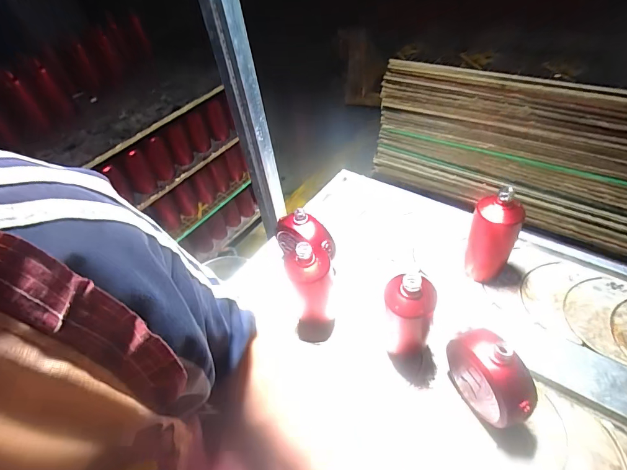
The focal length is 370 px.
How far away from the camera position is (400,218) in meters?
0.900

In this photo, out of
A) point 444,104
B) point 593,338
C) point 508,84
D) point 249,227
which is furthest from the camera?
point 249,227

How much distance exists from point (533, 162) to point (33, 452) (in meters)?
1.673

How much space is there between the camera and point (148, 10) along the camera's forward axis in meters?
1.292

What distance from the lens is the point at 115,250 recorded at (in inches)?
6.99

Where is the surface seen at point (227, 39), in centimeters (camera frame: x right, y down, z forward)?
(-13.7, -31.5, 59.7)

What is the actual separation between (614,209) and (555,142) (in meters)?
0.339

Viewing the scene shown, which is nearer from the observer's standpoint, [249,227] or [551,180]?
[551,180]

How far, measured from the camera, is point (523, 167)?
4.858ft

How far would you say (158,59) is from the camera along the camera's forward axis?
143.2 centimetres

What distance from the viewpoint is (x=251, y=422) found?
1.239 feet

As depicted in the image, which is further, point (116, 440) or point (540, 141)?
point (540, 141)

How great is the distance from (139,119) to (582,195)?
164.0cm

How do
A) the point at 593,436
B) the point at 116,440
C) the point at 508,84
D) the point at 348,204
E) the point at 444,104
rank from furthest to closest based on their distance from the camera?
the point at 444,104
the point at 508,84
the point at 348,204
the point at 593,436
the point at 116,440

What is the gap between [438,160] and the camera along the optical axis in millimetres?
1715

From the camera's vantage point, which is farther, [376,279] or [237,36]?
[376,279]

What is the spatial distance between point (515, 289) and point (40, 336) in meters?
0.777

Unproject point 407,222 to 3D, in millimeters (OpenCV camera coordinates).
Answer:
(230, -31, 892)

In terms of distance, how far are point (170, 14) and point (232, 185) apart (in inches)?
26.31

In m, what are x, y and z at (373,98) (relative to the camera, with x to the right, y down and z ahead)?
(0.393, -0.884, 2.373)

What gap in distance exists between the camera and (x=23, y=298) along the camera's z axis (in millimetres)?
139

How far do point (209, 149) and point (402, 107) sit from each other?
0.852 meters

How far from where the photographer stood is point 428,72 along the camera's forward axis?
144.7 cm
